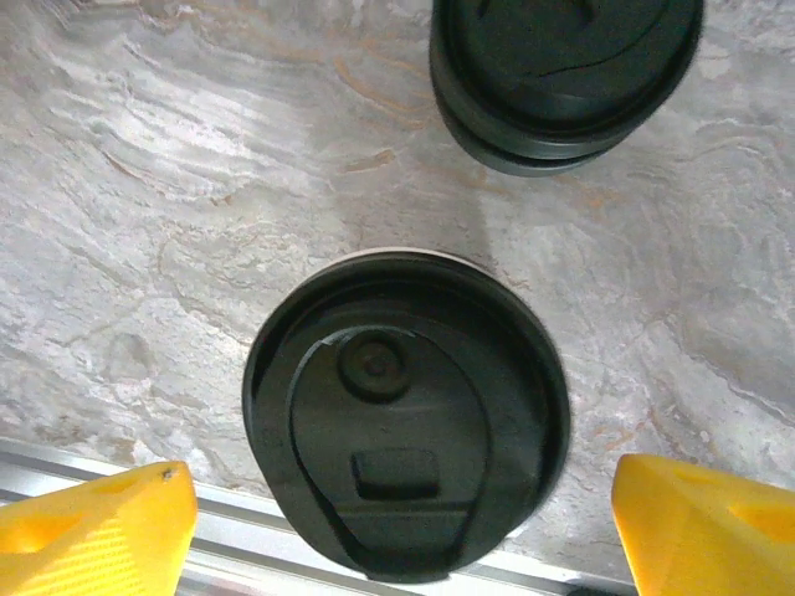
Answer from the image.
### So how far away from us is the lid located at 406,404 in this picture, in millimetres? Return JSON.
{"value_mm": 114}

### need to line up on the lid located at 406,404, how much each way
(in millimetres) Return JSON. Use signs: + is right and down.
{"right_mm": 1, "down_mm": -1}

